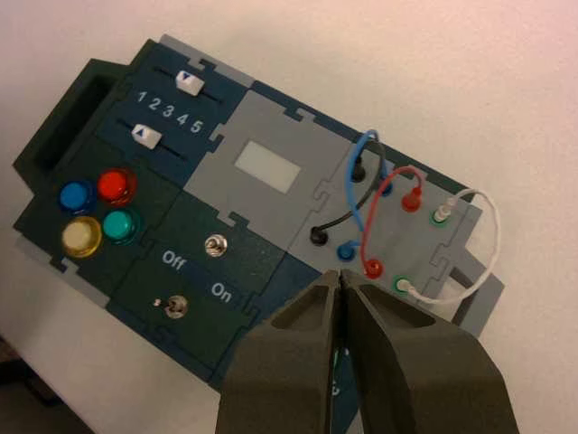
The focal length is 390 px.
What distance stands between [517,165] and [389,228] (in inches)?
6.88

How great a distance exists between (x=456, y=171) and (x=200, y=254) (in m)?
0.250

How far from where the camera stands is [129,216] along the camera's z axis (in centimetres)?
30.8

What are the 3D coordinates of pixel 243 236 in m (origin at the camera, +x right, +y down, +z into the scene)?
(-0.034, 0.015, 0.295)

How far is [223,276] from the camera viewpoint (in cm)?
29.1

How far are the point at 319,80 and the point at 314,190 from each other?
0.558ft

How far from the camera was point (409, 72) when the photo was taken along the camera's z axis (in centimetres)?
39.3

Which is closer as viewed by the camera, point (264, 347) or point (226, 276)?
point (264, 347)

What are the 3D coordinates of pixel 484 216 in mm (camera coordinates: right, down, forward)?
(184, 0, 349)

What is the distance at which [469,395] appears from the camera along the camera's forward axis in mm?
68

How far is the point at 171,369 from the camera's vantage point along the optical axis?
0.370 m

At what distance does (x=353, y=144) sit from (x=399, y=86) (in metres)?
0.140

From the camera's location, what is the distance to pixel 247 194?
302 mm

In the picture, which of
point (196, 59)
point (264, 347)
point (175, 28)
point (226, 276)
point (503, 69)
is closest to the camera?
point (264, 347)

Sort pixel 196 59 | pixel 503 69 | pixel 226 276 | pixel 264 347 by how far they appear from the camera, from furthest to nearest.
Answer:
1. pixel 503 69
2. pixel 196 59
3. pixel 226 276
4. pixel 264 347

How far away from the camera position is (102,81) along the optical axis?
1.166 ft

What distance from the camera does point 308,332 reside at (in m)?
0.086

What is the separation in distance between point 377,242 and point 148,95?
228 mm

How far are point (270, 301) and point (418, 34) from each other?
32.1 centimetres

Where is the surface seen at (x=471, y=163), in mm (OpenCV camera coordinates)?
(178, -52, 362)

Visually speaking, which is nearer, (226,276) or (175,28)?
(226,276)

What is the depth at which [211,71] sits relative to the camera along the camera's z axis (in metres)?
0.330
